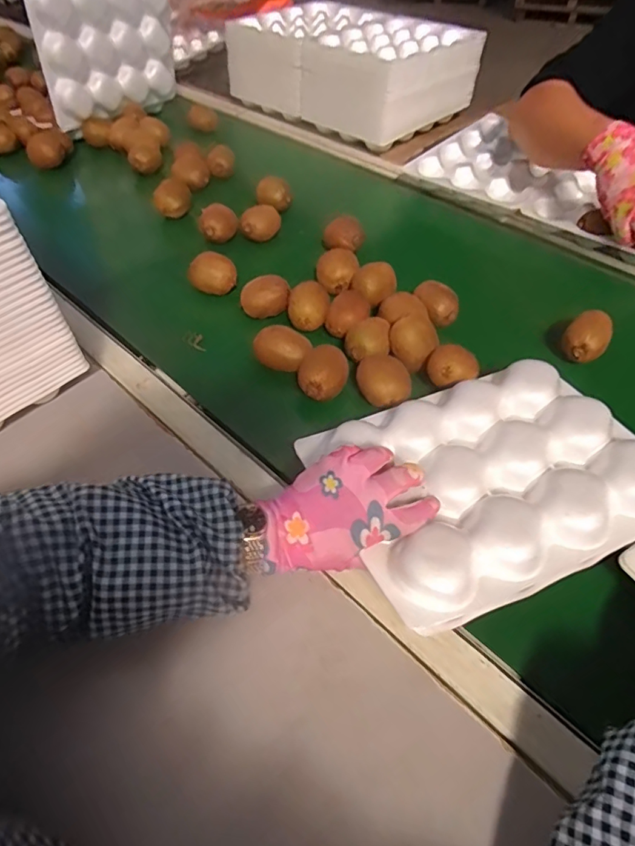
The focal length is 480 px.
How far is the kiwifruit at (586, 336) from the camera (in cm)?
56.7
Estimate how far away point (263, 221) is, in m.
0.723
